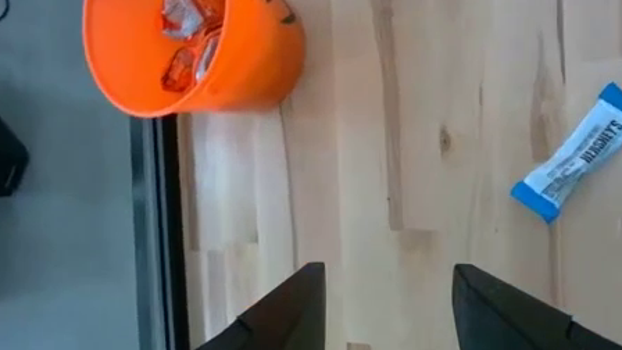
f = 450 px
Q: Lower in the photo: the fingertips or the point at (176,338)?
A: The point at (176,338)
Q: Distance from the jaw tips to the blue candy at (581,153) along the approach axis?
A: 186 mm
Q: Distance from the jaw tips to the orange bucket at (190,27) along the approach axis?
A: 277 mm
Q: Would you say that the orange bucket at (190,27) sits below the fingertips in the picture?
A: No
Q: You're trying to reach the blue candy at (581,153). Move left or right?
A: Right
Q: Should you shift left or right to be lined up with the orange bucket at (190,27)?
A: Left
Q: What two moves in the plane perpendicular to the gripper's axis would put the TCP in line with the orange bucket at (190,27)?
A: 135 mm left, 66 mm up
